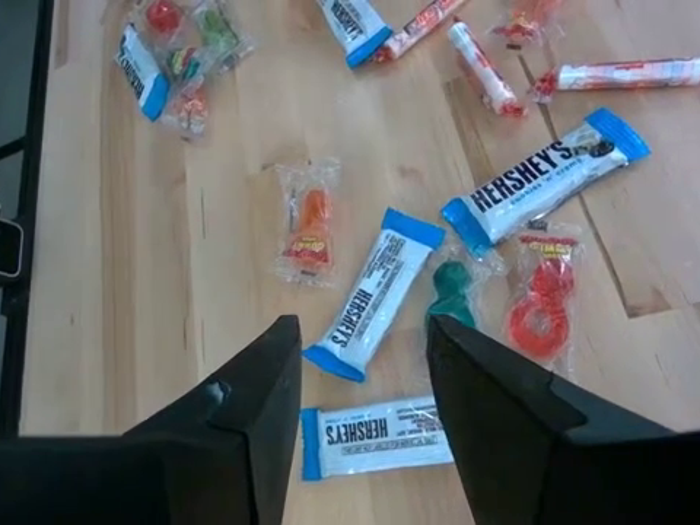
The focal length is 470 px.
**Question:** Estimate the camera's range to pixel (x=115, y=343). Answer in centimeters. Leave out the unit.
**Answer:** 29.8

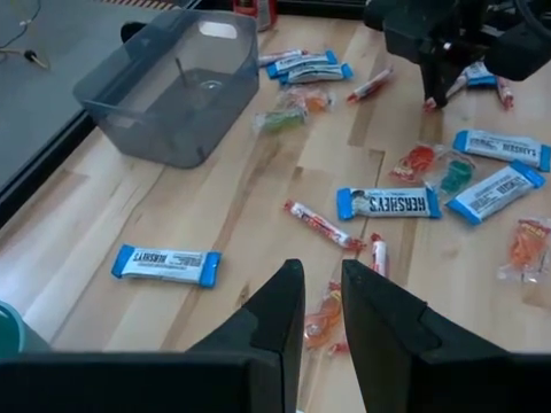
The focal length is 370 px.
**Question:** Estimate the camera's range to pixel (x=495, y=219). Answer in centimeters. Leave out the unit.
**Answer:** 32.9

